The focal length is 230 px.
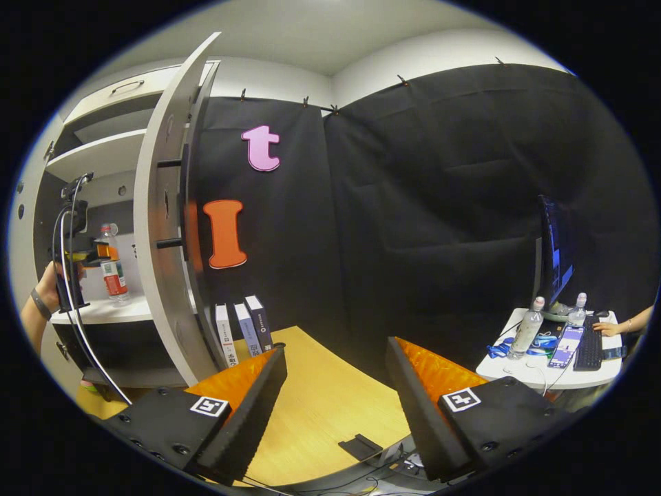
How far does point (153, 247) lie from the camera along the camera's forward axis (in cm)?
17.8

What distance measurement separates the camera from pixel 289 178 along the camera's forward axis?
1.02 m

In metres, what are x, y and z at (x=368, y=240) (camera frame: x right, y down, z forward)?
(0.179, -0.039, 1.039)

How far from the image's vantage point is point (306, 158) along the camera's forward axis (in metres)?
1.06

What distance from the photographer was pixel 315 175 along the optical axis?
1.09m

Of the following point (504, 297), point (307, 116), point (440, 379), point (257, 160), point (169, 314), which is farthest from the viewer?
point (307, 116)

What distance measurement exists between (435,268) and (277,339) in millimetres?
735

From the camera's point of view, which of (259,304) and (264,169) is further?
(264,169)

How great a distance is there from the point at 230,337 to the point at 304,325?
0.57m

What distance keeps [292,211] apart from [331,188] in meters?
0.28

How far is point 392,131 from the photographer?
0.87m

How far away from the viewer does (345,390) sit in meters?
0.49

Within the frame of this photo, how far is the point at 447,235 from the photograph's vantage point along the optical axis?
770 mm

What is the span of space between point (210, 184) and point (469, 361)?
1.42 meters

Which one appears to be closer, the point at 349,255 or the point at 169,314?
the point at 169,314

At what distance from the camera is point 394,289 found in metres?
0.95

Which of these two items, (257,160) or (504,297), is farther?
(257,160)

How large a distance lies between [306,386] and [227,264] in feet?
2.06

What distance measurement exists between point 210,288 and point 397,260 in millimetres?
824

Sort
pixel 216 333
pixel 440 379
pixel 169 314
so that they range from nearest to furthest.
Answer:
pixel 440 379 → pixel 169 314 → pixel 216 333

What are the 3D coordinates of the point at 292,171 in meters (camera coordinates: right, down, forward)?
(-0.190, -0.435, 1.027)

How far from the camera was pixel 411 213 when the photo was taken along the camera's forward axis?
87.6cm

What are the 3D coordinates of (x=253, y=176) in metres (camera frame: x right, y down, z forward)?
(-0.356, -0.377, 0.921)
